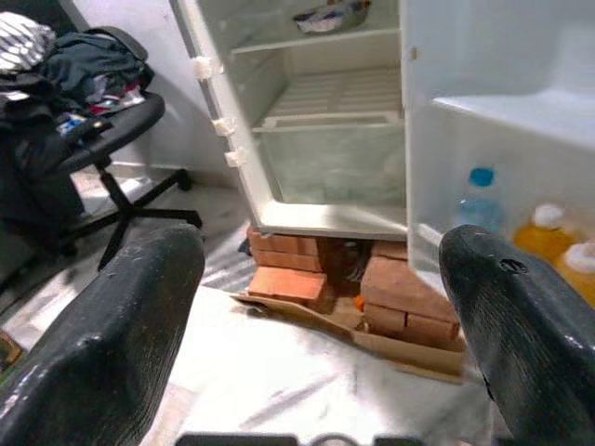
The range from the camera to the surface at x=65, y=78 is 40.7 inches.
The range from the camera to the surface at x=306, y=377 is 34.1 inches.
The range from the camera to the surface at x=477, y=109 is 16.8 inches.
